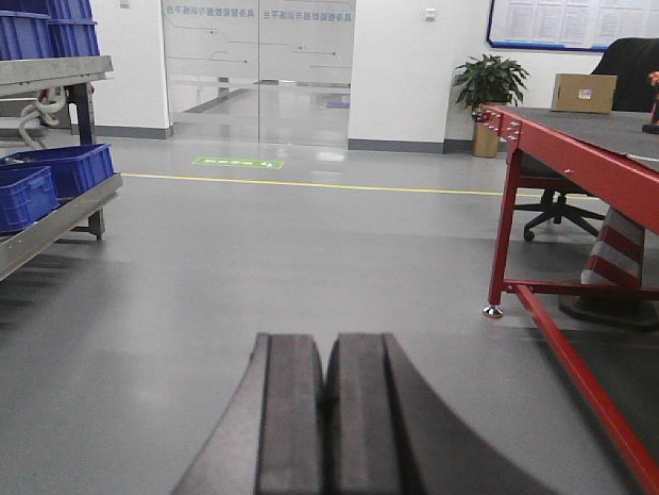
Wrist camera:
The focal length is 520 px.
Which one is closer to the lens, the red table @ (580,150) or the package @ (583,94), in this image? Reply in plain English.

Closer: the red table

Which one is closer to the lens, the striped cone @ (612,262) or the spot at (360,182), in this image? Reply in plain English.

Closer: the striped cone @ (612,262)

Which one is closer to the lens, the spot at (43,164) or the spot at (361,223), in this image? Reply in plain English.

Closer: the spot at (43,164)

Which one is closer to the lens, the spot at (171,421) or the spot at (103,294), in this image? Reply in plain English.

Closer: the spot at (171,421)

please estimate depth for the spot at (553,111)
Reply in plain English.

2.23 m.

